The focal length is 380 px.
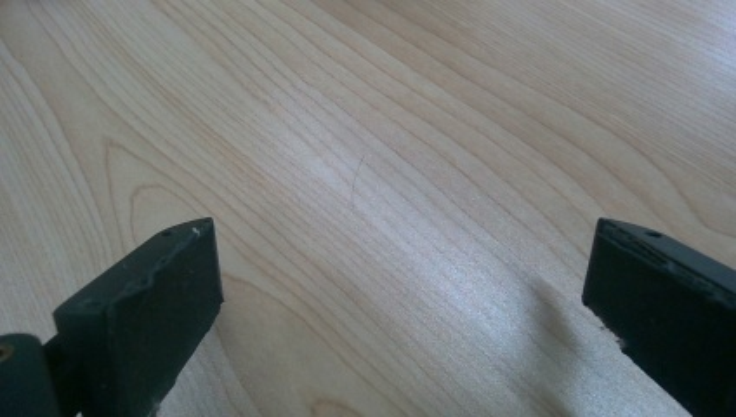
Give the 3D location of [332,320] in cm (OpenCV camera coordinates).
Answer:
(-1.0, 3.3, 11.1)

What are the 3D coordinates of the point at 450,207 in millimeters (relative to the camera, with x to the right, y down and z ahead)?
(27, 0, 125)

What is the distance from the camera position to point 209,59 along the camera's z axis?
0.549ft

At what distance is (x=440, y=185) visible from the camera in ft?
0.424

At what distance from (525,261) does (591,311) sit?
0.022 m

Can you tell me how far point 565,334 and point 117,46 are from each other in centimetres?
21.9

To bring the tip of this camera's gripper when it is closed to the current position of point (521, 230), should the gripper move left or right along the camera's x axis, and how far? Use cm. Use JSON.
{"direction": "right", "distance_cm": 4.0}

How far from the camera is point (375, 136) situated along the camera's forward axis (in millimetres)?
141

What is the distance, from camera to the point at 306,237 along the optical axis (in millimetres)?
124

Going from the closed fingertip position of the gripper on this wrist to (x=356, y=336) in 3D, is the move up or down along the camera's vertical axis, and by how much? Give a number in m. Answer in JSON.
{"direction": "down", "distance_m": 0.030}

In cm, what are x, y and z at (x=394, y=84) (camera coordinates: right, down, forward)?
(1.1, -5.0, 15.2)

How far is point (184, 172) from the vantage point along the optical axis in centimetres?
14.0

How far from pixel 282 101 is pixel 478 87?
0.078 m

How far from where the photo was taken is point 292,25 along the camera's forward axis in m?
0.173

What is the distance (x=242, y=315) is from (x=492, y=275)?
0.076 meters

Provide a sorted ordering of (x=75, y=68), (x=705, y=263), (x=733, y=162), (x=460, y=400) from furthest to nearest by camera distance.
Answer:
(x=75, y=68), (x=733, y=162), (x=460, y=400), (x=705, y=263)

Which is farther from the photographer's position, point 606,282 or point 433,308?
point 433,308

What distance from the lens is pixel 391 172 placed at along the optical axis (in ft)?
0.436

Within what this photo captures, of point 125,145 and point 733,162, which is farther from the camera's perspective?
point 125,145

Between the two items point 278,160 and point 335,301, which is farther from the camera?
point 278,160

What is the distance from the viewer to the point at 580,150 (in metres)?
0.131

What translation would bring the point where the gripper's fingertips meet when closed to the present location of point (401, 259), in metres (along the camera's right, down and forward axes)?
(0.002, 0.010, 0.006)

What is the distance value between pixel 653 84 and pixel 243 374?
0.175m

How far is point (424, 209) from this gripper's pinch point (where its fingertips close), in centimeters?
1.7

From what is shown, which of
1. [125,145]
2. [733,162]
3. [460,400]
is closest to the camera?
[460,400]

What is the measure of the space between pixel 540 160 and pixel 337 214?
72 millimetres

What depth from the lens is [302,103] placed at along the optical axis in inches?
5.95
